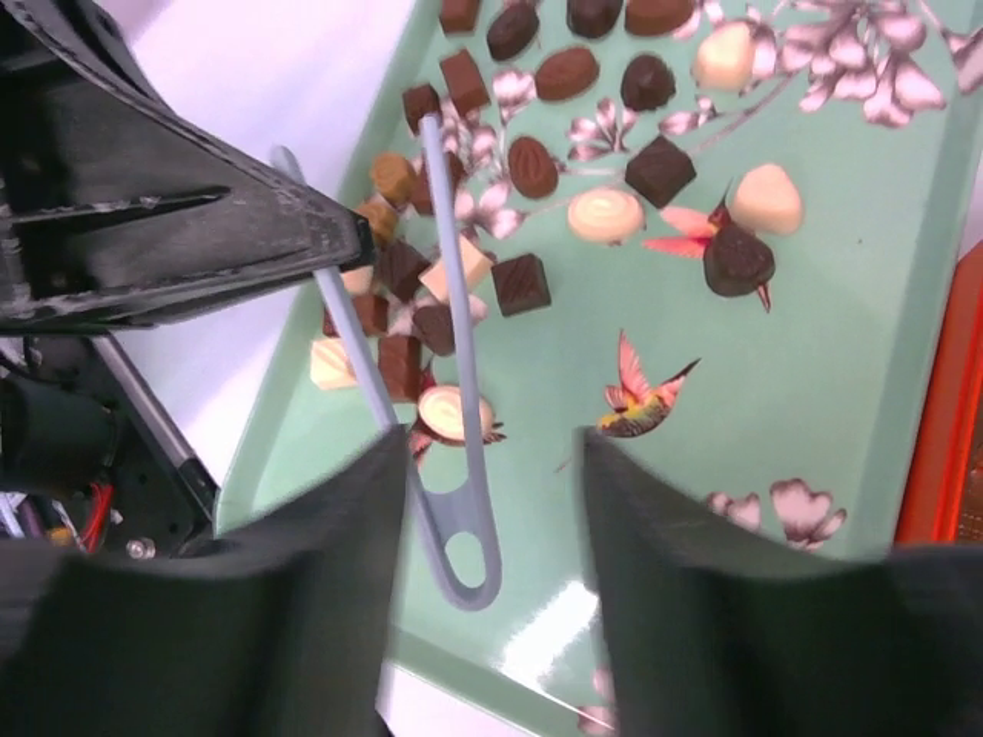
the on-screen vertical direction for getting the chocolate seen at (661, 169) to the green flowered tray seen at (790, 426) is down
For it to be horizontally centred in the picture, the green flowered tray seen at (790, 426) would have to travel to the left.
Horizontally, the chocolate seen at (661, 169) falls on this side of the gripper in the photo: right
